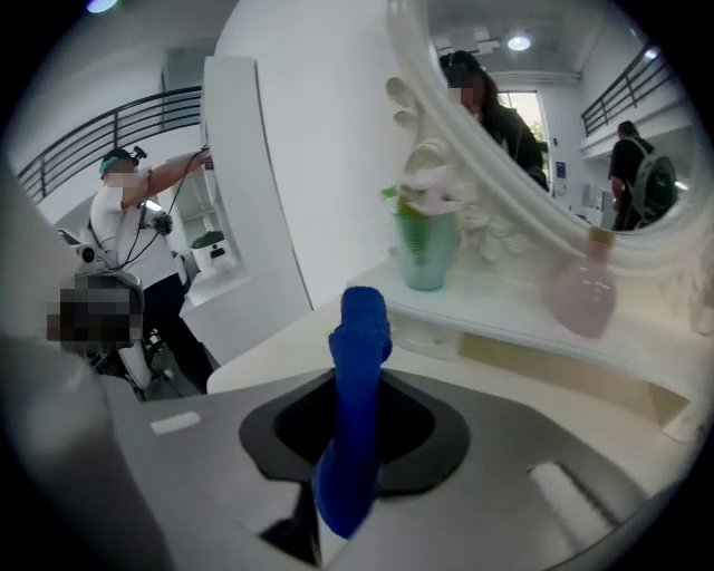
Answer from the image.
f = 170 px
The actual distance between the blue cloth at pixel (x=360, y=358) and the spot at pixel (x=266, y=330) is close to 91.7 cm.
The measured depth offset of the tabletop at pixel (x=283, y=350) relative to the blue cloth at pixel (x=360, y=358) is 22.8 cm.
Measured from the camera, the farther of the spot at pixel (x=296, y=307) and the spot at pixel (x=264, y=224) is the spot at pixel (x=296, y=307).
